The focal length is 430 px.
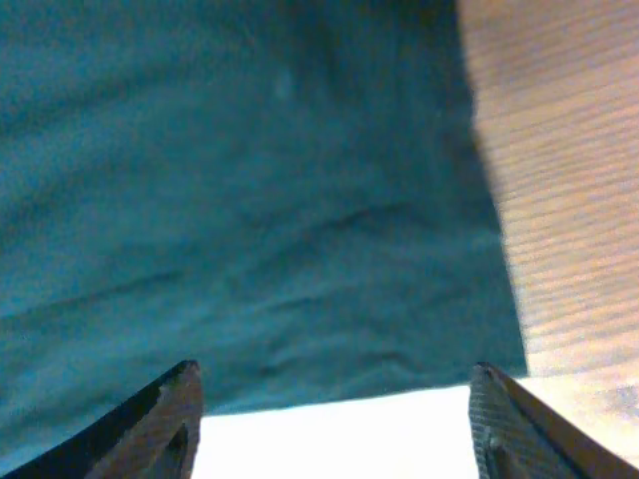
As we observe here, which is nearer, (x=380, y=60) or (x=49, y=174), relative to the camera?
(x=380, y=60)

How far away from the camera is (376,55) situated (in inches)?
5.91

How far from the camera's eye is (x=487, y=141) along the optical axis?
16.1cm

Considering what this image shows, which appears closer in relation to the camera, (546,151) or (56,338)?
(546,151)

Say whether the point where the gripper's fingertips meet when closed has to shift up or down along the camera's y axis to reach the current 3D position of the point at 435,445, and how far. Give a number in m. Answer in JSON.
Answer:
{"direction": "down", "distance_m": 0.075}

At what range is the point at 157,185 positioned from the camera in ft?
0.57

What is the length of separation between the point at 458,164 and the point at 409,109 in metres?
0.03

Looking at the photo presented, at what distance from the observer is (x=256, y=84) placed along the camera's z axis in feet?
0.51

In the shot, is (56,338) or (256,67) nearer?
(256,67)

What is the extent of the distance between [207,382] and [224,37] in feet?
0.51

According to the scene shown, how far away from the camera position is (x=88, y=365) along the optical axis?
0.21 m

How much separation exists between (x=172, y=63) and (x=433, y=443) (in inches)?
8.55

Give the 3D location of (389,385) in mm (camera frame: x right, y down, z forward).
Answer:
(35, 72, 211)

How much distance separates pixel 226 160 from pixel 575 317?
167 millimetres

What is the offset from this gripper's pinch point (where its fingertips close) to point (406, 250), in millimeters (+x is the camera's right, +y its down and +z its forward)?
(33, -30, 86)

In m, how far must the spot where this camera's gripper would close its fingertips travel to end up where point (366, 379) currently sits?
0.12

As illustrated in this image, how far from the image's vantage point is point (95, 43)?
0.15 metres

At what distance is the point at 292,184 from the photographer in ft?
0.56

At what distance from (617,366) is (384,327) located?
0.379 ft

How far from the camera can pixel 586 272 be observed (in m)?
0.18

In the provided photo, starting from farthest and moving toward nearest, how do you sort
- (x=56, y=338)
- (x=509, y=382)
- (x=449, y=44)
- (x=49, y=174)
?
(x=56, y=338)
(x=49, y=174)
(x=449, y=44)
(x=509, y=382)

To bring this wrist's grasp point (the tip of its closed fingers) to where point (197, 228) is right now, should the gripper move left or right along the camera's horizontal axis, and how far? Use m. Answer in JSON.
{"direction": "left", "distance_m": 0.054}

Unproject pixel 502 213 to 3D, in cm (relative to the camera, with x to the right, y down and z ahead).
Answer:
(7.4, -1.1, 17.2)

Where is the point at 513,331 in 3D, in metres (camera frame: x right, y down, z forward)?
(0.089, 0.043, 0.196)

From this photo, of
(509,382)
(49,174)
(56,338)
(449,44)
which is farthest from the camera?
(56,338)

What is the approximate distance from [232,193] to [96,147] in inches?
2.14

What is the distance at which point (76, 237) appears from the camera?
0.18 meters
